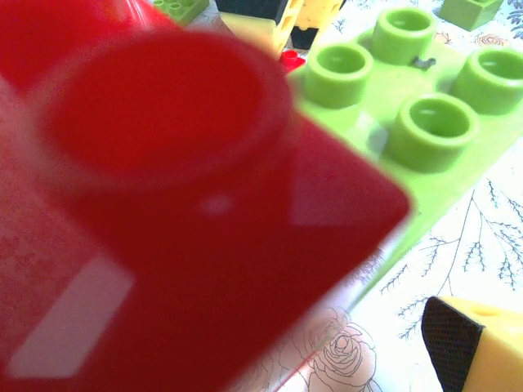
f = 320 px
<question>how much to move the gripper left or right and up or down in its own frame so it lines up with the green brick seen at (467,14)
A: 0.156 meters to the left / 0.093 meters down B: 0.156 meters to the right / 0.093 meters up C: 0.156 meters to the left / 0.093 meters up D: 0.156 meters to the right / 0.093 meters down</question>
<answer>B</answer>
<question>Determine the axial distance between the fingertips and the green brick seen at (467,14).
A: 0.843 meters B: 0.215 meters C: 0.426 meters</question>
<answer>B</answer>
